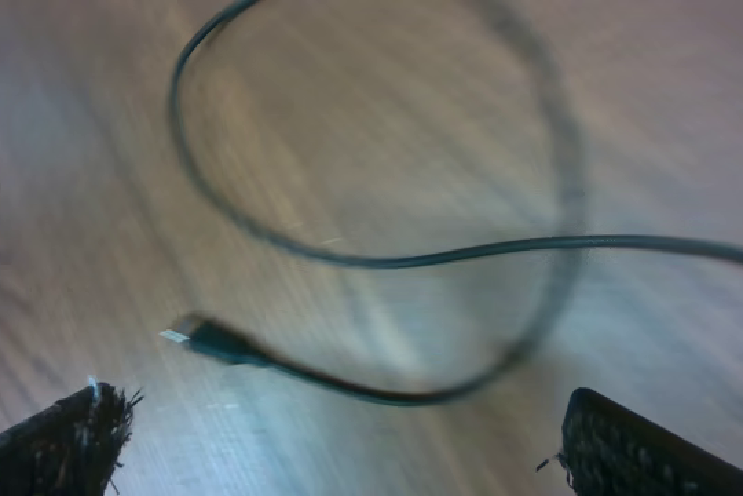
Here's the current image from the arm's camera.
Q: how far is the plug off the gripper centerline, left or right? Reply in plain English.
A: Something like 7.0 centimetres left.
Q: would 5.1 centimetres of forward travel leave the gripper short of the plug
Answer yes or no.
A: yes
